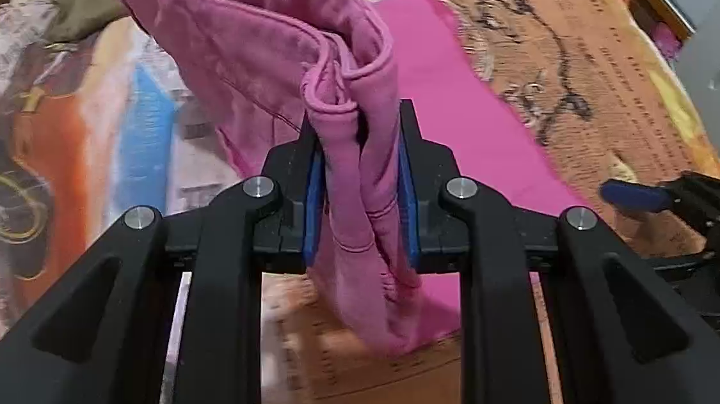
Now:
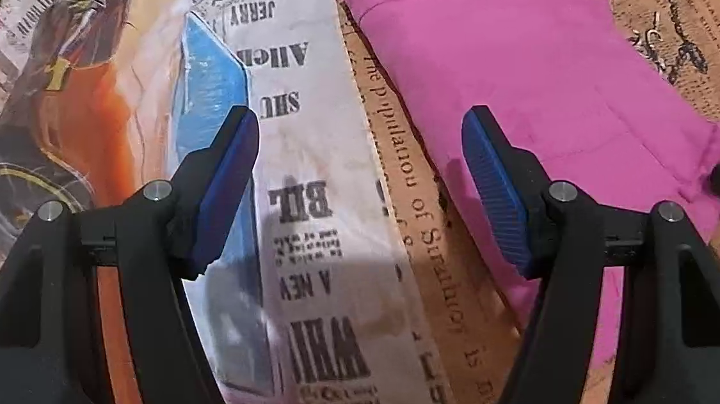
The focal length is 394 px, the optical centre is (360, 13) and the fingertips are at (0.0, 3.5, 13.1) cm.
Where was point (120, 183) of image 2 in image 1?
[76, 189]
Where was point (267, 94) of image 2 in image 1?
[189, 122]
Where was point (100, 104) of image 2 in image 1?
[65, 125]
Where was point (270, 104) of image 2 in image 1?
[191, 130]
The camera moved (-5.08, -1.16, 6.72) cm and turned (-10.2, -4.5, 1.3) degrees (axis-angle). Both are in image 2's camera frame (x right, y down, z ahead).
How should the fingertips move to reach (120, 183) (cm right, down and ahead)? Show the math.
In image 1: (76, 189)
Lens distortion: too large to triangulate
Depth ≈ 20.1 cm
Right of the camera ≈ -15.4 cm
Down from the camera ≈ 11.0 cm
Offset = (right, down, depth) - fingertips = (-15.4, 11.0, 20.1) - (0.0, 3.5, 13.1) = (-15.4, 7.5, 7.0) cm
Between the fingers? no
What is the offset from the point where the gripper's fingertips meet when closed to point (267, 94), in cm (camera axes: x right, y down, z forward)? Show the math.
In image 1: (189, 122)
Lens distortion: too large to triangulate
Depth ≈ 21.5 cm
Right of the camera ≈ -5.3 cm
Down from the camera ≈ 4.6 cm
Offset = (right, down, depth) - fingertips = (-5.3, 4.6, 21.5) - (0.0, 3.5, 13.1) = (-5.3, 1.1, 8.4) cm
Between the fingers? no
